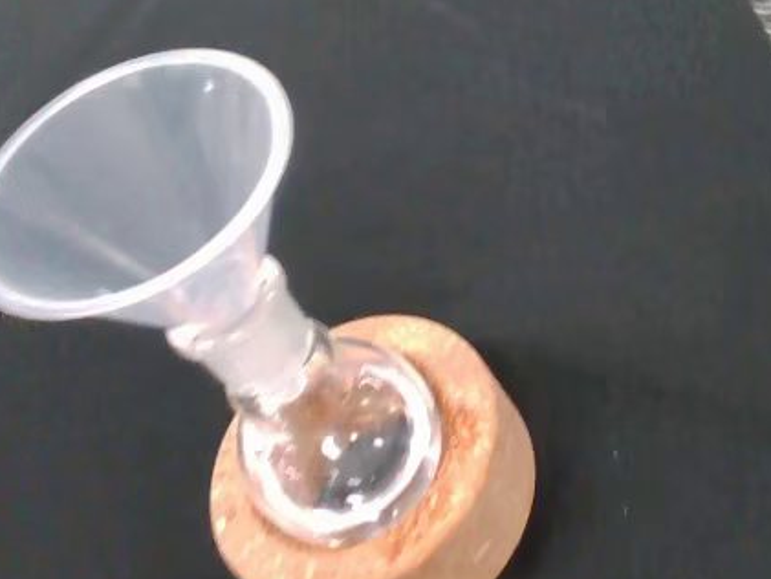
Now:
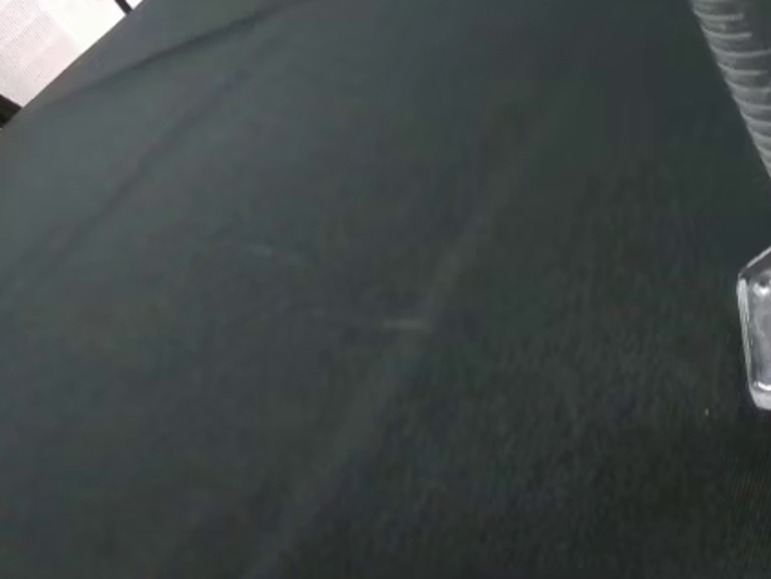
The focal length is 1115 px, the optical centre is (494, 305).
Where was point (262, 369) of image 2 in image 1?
[464, 117]
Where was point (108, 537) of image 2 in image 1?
[360, 230]
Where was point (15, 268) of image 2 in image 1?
out of view
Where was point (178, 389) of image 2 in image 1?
[388, 118]
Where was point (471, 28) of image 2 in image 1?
out of view
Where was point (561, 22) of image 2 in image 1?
out of view
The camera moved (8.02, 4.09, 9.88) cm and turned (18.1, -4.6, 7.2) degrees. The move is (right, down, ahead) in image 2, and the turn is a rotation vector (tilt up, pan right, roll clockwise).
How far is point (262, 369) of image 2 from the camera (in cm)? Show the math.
In image 1: (464, 117)
Lens distortion: small
With the camera's turn undone = (464, 117) rotated by (-18.1, 4.6, -7.2) degrees = (553, 471)
Shift in x = 553 - 262 = 291 px
Pixels from centre = 553 - 494 = 59 px
Depth = (focal length * move right - pixels from centre * move ahead) / shift = (1115 * 8.02 - 59 * 9.88) / 291 = (8942.3 - 582.92) / 291 = 8359.38 / 291 = 28.7 cm
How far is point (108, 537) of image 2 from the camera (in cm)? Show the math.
In image 1: (360, 230)
Lens distortion: small
With the camera's turn undone = (360, 230) rotated by (-18.1, 4.6, -7.2) degrees = (462, 599)
Shift in x = 462 - 108 = 354 px
Pixels from centre = 462 - 494 = -32 px
Depth = (focal length * move right - pixels from centre * move ahead) / shift = (1115 * 8.02 - (-32) * 9.88) / 354 = (8942.3 - (-316.16)) / 354 = 9258.46 / 354 = 26.2 cm
